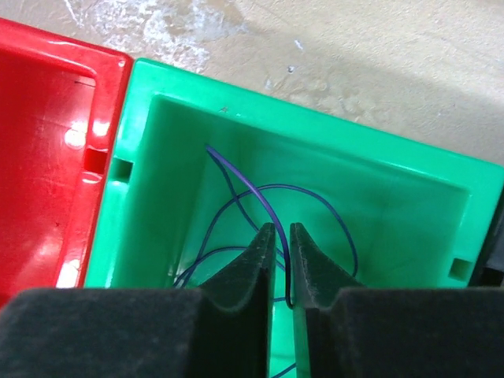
versus the green bin located at (199, 116), the red bin located at (37, 83) in camera depth: farther
Horizontal move in the image needed to bring the red bin located at (37, 83) to the green bin located at (199, 116): right.
